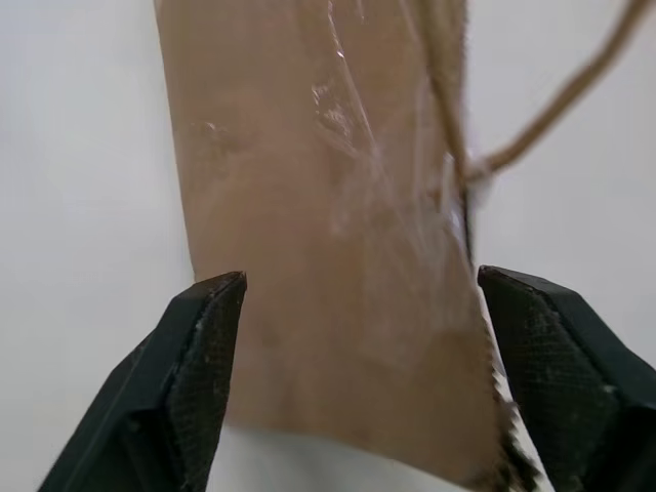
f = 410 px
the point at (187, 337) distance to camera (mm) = 68
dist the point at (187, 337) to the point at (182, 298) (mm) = 13
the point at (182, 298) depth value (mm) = 79
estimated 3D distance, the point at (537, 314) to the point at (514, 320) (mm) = 10
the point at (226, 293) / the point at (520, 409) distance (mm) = 67
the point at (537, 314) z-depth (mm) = 76
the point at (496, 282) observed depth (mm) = 93
